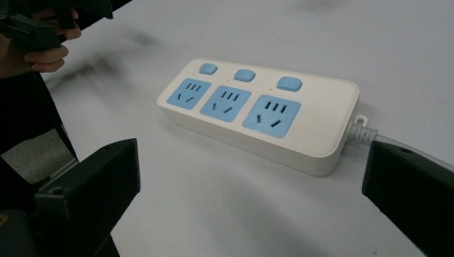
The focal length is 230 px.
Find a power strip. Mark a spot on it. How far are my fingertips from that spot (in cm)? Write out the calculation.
Where the fingertips would meet: at (245, 141), depth ≈ 11.2 cm
Power strip: at (261, 109), depth ≈ 17.7 cm
Ahead = object depth - fingertip depth = 17.7 - 11.2 = 6.5 cm
Right of the fingertips ≈ 1.8 cm
Down from the fingertips ≈ -2.1 cm
Distance = √(ahead² + right² + down²) = √(6.5² + 1.8² + (-2.1)²) = 7.1 cm
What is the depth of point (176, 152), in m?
0.217
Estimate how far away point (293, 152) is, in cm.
15.1
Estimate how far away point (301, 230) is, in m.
0.147
